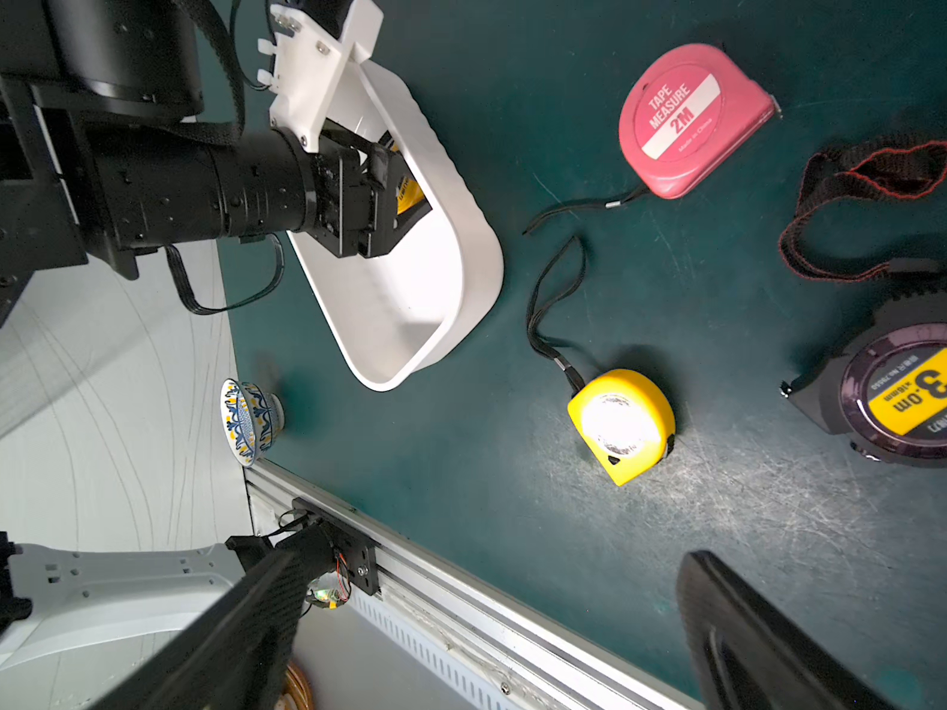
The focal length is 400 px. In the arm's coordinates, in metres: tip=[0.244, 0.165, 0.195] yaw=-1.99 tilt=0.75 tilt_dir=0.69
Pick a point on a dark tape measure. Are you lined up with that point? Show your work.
Dark tape measure: at (926, 387)
Spot straight below the gripper: (692, 406)
Offset right in the image ≈ 0.085 m
Offset up in the image ≈ 0.030 m
Image right, in the arm's axes = (cos(yaw), sin(yaw)) = (cos(-1.99), sin(-1.99)) = (-0.407, -0.913)
Image up, in the arm's axes = (-sin(yaw), cos(yaw)) = (0.913, -0.407)
Move = offset right × image right + offset up × image up = 0.085 × (-0.407, -0.913) + 0.030 × (0.913, -0.407) = (-0.007, -0.090) m
Target = tip + move = (0.244, 0.165) + (-0.007, -0.090) = (0.237, 0.075) m
Length of the move = √((-0.007)² + (-0.090)²) = 0.090 m
Lined up (within 0.02 m)? 0.090 ≥ 0.02, so no
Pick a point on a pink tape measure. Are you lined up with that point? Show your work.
Pink tape measure: at (698, 108)
Spot straight below the gripper: (692, 406)
Offset right in the image ≈ -0.004 m
Offset up in the image ≈ 0.146 m
Image right, in the arm's axes = (cos(yaw), sin(yaw)) = (cos(-1.99), sin(-1.99)) = (-0.407, -0.913)
Image up, in the arm's axes = (-sin(yaw), cos(yaw)) = (0.913, -0.407)
Move = offset right × image right + offset up × image up = -0.004 × (-0.407, -0.913) + 0.146 × (0.913, -0.407) = (0.135, -0.056) m
Target = tip + move = (0.244, 0.165) + (0.135, -0.056) = (0.379, 0.109) m
Length of the move = √(0.135² + (-0.056)²) = 0.146 m
Lined up (within 0.02 m)? 0.146 ≥ 0.02, so no
